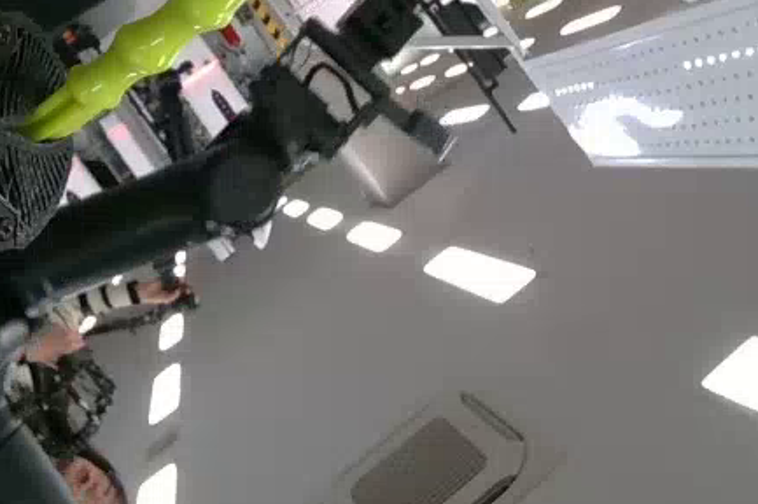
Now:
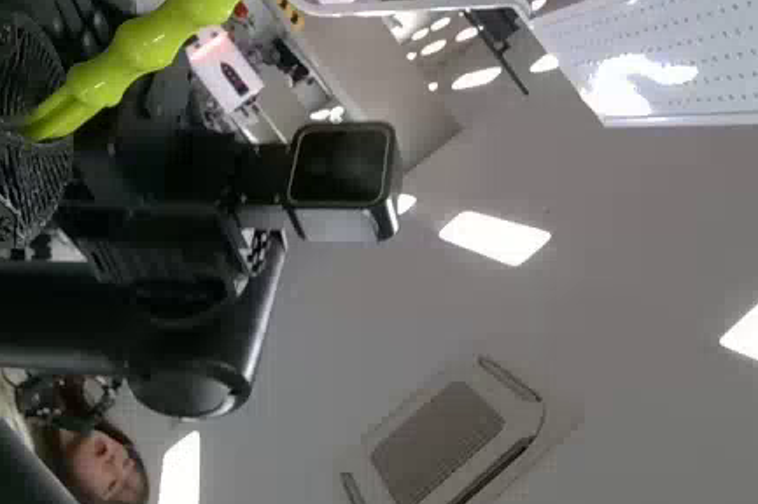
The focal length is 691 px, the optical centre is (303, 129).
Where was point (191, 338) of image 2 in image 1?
moved
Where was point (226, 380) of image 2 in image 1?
moved
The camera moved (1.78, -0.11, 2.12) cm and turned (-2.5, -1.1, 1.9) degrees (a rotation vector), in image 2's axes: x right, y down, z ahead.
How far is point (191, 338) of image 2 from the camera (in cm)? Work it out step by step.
In image 1: it moved, so can't triangulate
Depth ≈ 37.6 cm
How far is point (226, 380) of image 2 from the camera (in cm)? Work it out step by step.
In image 1: it moved, so can't triangulate
Depth ≈ 37.6 cm
